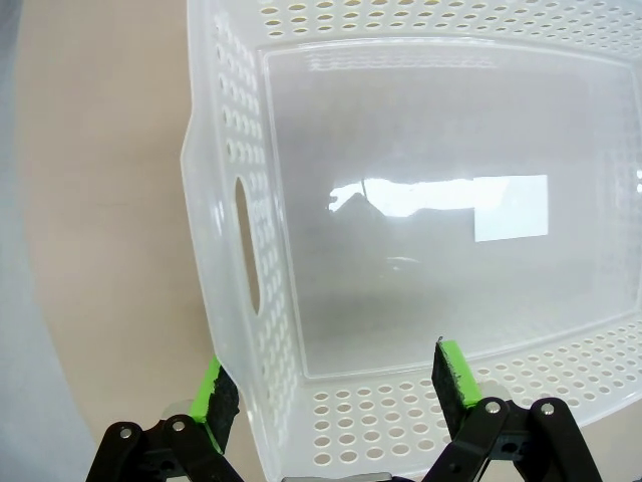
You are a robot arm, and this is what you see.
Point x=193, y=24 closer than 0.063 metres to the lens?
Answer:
No.
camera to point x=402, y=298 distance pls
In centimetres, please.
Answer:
Around 19.4 centimetres.
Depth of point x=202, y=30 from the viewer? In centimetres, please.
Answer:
Estimated at 10.0 centimetres.
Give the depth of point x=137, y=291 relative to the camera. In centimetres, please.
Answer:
Close to 19.3 centimetres.
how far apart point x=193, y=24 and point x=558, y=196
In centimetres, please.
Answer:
Roughly 20.5 centimetres in a straight line.
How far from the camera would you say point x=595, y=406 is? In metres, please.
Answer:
Around 0.141 metres.
